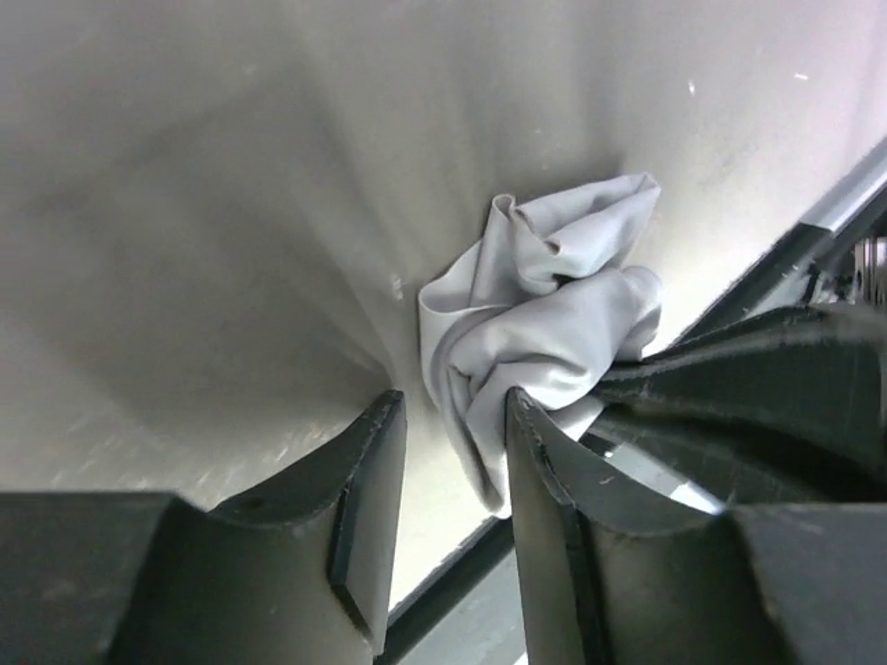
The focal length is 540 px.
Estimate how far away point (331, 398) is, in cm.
13.6
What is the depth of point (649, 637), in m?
0.044
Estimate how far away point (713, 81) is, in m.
0.175
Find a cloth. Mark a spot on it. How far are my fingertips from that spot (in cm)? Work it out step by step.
Where the fingertips would meet: pixel (454, 403), depth ≈ 14.9 cm
Cloth: pixel (537, 308), depth ≈ 14.8 cm
Ahead = object depth − fingertip depth = 14.8 − 14.9 = -0.1 cm
Right of the fingertips ≈ 2.3 cm
Down from the fingertips ≈ -2.6 cm
Distance = √(ahead² + right² + down²) = √((-0.1)² + 2.3² + (-2.6)²) = 3.5 cm
